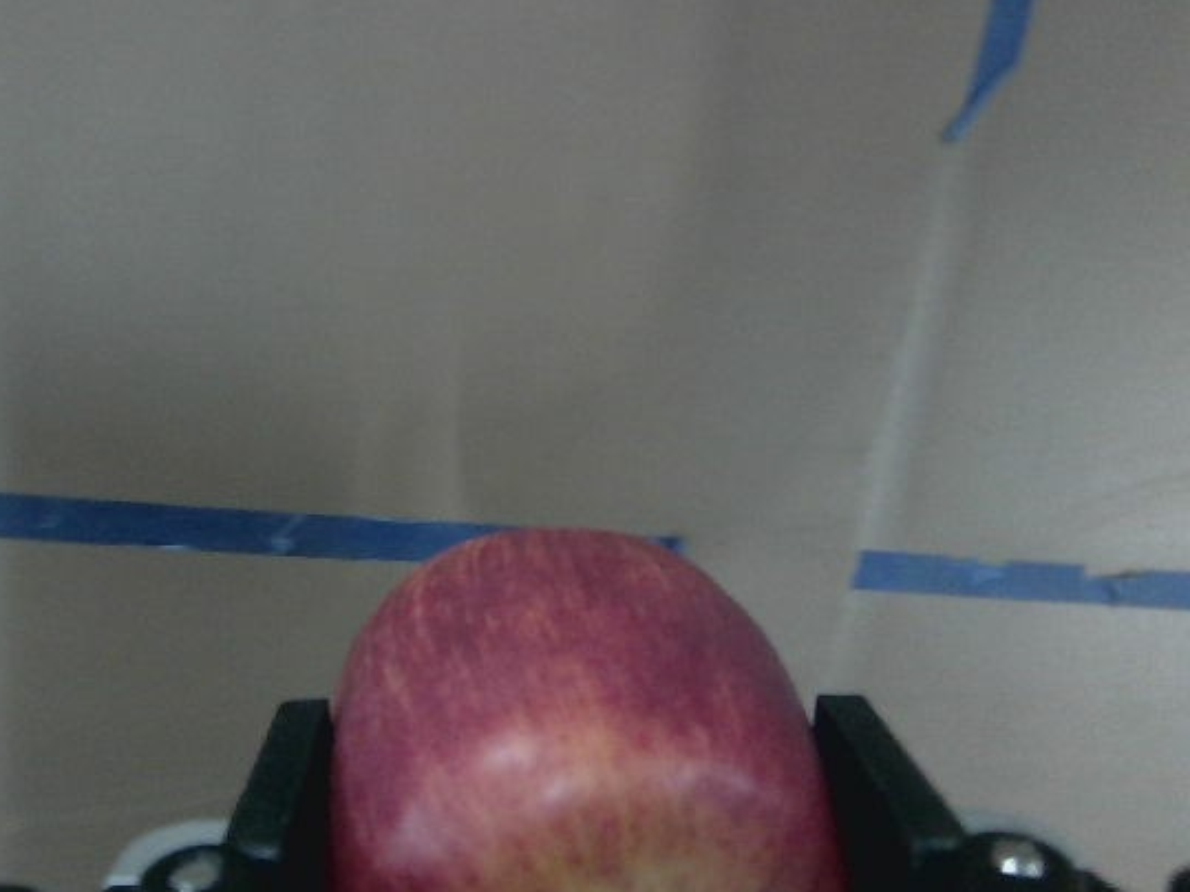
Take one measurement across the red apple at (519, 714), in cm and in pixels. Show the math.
Actual size ≈ 6.7 cm
Edge pixels: (336, 714), (804, 714)
Apparent size = 804 - 336 = 468 px
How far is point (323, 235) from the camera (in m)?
0.219
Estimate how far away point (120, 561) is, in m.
0.232
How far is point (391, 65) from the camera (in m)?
0.212
